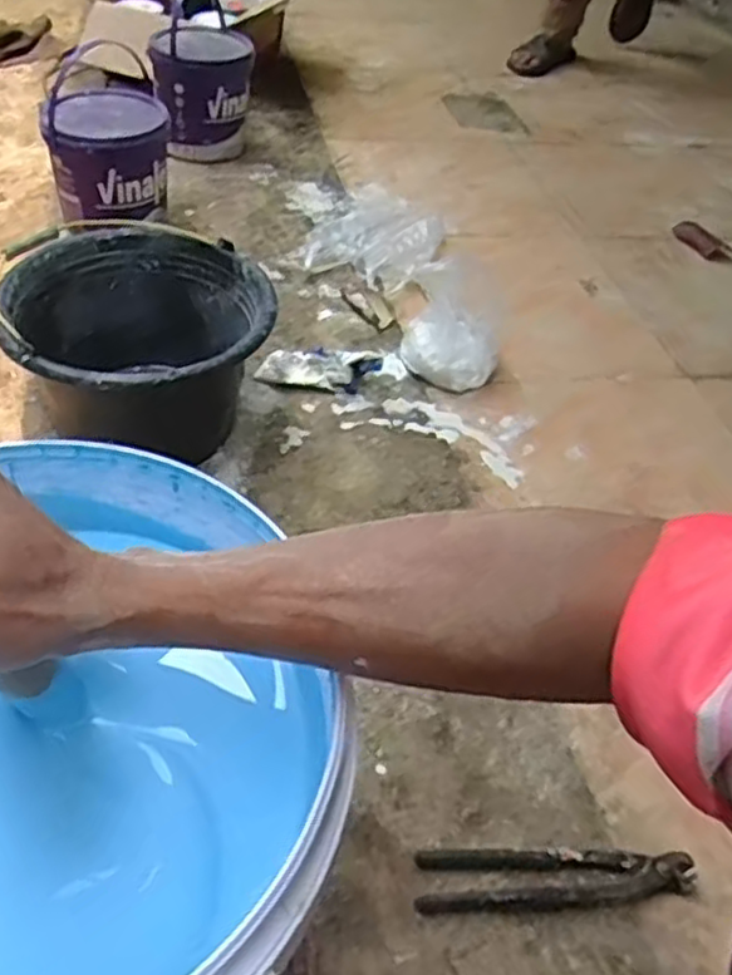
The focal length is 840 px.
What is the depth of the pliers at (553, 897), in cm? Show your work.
Edge pixels: (418, 867), (695, 867)
Real size across the line of sight ≈ 22.2 cm
Apparent size = 695 − 418 = 277 px
Depth = focal length × real size / apparent size = 840 × 22.2 / 277 = 67.3 cm
